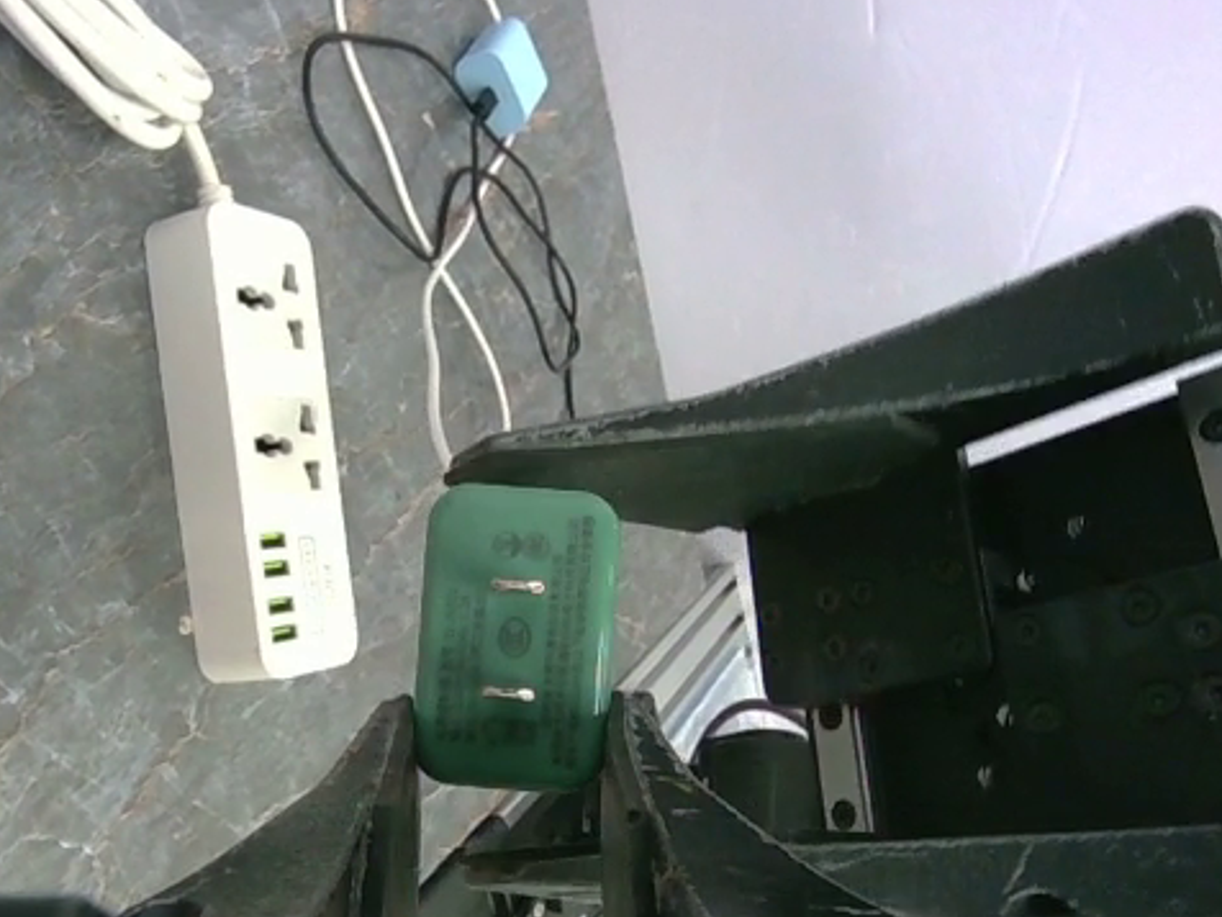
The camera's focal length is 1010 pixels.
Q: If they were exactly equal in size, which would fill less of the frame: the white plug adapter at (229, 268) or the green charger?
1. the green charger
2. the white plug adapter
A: 2
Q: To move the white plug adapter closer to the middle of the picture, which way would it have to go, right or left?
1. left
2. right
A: 2
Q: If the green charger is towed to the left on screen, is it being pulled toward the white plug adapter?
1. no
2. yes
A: 2
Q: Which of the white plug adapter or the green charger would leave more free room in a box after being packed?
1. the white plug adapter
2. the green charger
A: 2
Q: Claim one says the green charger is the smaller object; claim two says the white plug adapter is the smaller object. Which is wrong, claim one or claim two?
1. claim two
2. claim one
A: 1
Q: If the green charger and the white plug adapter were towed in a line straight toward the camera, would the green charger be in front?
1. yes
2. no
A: 1
